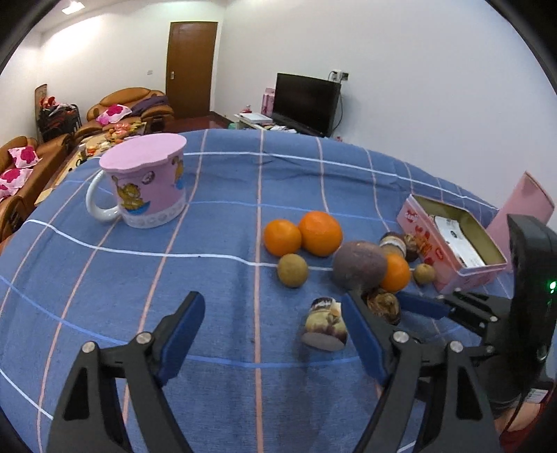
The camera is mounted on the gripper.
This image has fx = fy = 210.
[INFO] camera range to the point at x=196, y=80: 299.4 cm.
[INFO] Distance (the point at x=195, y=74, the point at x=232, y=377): 441.2 cm.
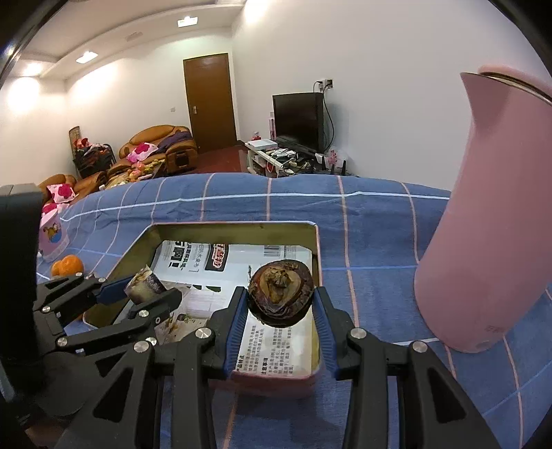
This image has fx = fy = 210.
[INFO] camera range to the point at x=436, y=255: 15.3 cm.
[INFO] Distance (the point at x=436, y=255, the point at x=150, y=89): 456.0 cm.
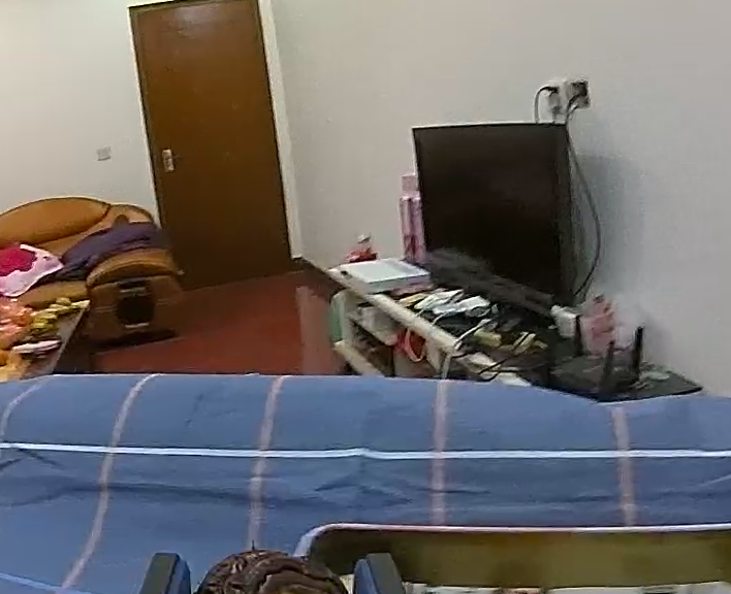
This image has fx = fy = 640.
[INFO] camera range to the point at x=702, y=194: 121.6 cm.
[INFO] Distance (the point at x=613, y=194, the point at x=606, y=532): 141.3 cm.
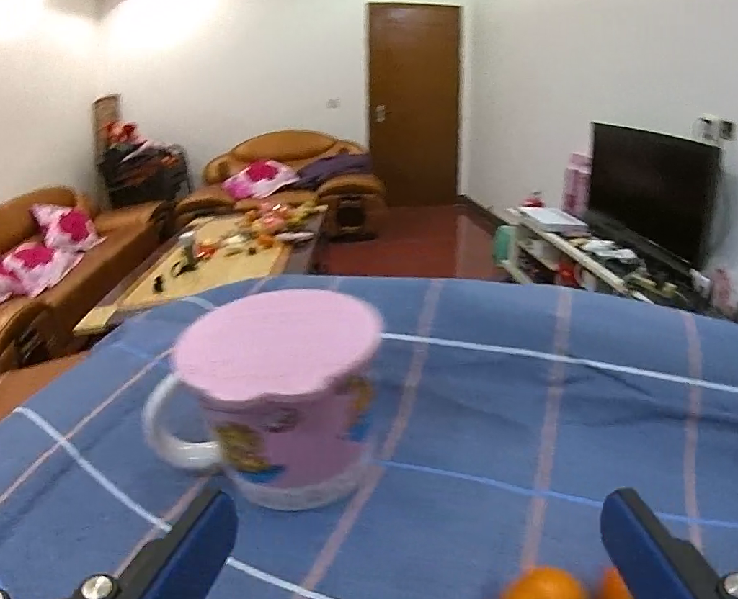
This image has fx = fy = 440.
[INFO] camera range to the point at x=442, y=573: 16.2 cm.
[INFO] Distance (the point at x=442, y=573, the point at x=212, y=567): 12.0 cm.
